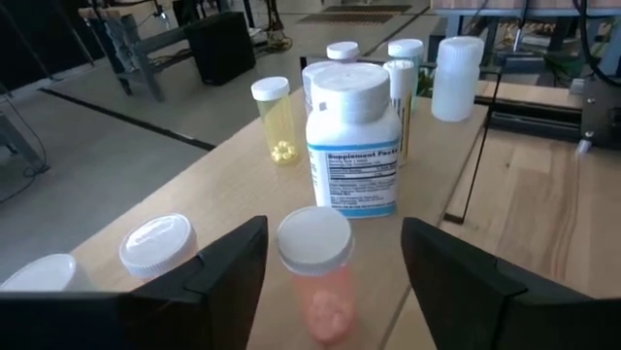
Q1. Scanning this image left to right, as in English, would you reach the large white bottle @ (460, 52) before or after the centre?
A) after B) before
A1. A)

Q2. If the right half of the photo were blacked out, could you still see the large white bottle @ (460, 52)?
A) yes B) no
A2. B)

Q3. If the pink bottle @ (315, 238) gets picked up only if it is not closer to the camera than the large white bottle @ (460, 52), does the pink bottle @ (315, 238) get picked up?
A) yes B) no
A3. B)

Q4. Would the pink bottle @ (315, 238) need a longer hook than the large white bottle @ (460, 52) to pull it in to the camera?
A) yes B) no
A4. B)

